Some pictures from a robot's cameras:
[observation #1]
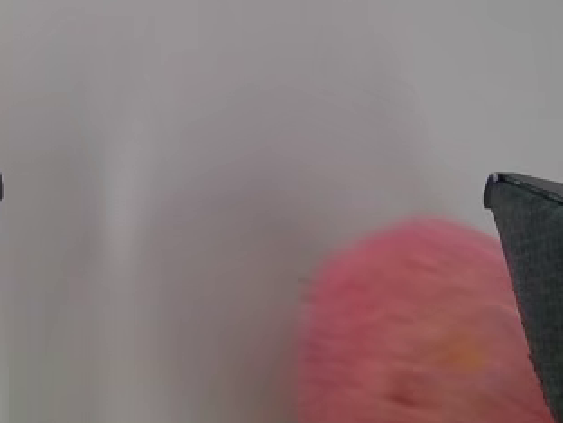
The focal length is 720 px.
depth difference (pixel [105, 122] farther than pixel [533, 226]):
2.9 inches
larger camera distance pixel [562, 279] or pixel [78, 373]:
Pixel [78, 373]
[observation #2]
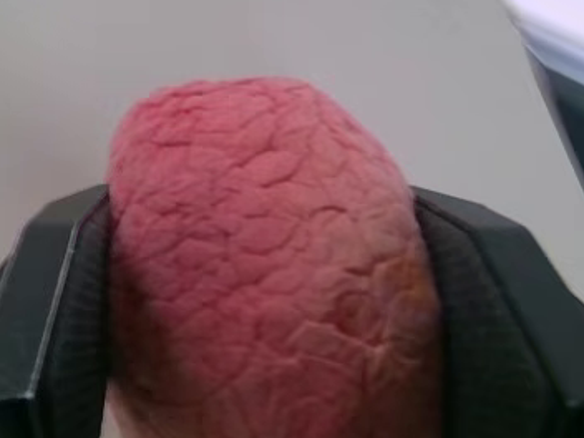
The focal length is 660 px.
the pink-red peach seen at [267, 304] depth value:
2.9 inches
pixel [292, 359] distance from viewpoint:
2.8 inches
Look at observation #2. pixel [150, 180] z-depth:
3.2 inches
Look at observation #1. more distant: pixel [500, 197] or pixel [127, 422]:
Pixel [127, 422]
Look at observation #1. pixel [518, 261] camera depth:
4.0 inches
